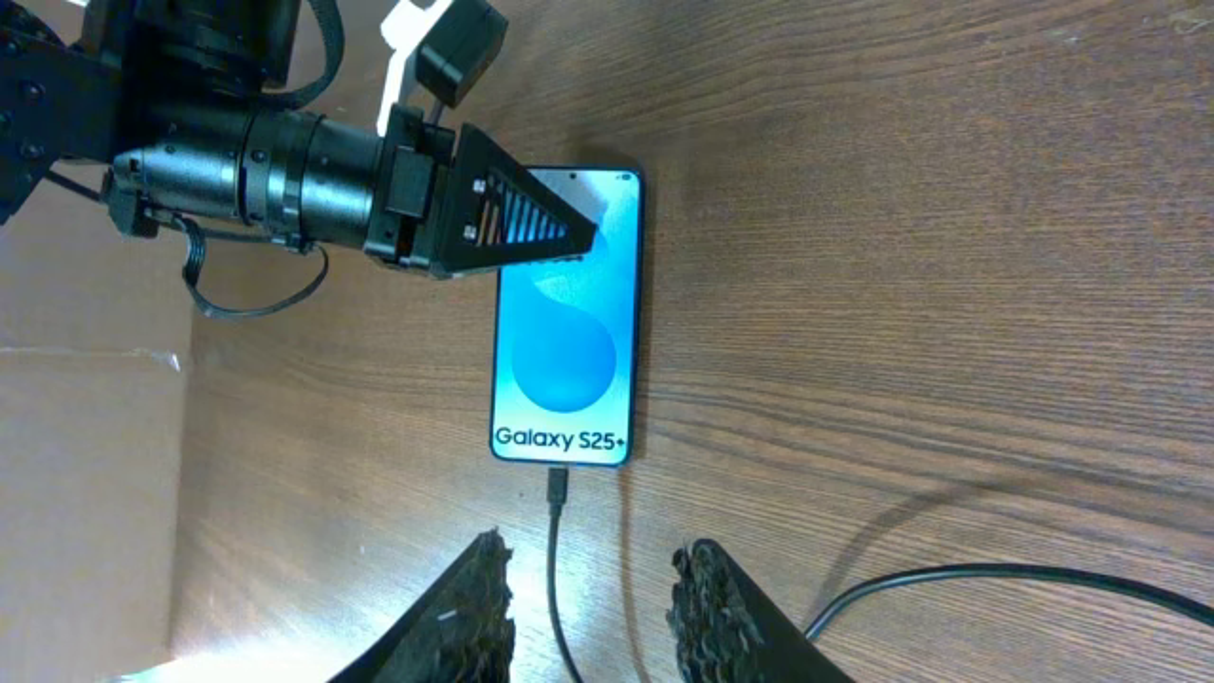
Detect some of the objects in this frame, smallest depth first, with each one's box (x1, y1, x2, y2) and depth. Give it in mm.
1. black cable: [804, 563, 1214, 641]; 190 mm
2. blue smartphone box: [489, 169, 643, 467]; 330 mm
3. black cable: [546, 467, 582, 683]; 353 mm

